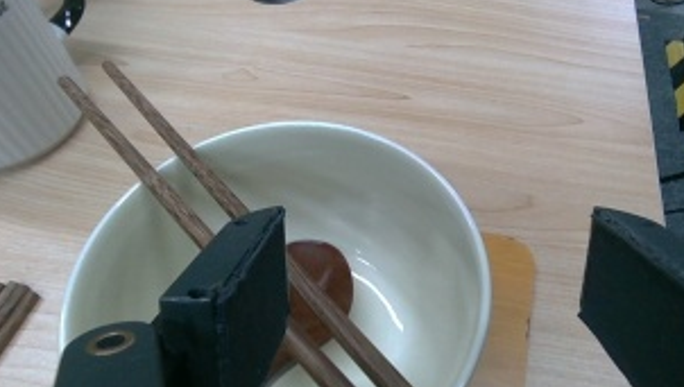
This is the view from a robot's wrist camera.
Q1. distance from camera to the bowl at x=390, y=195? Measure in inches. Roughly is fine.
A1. 7 in

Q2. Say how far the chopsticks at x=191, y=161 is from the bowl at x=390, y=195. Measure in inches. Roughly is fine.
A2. 3 in

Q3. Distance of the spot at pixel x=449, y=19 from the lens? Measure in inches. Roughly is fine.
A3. 13 in

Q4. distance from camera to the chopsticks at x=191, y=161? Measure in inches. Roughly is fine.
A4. 7 in

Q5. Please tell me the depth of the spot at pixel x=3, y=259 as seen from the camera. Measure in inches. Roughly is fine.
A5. 9 in

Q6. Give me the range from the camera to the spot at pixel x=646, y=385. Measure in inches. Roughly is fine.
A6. 3 in

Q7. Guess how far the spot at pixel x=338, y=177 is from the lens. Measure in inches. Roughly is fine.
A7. 7 in

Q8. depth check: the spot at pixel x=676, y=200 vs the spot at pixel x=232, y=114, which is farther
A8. The spot at pixel x=676, y=200

